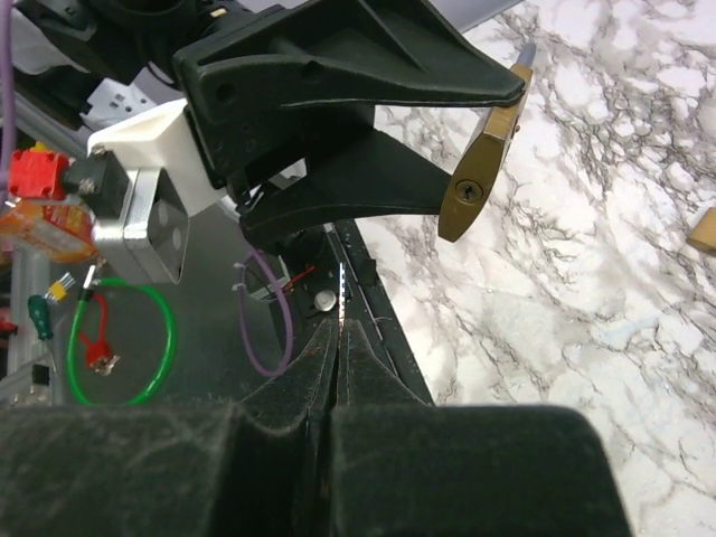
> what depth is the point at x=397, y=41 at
roughly 0.174m
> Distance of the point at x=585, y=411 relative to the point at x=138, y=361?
roughly 0.586m
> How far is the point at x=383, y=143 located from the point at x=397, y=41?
roughly 0.078m
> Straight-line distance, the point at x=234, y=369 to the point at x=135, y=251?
roughly 0.439m
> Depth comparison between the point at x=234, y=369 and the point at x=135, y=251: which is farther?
the point at x=234, y=369
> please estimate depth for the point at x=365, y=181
roughly 0.235m
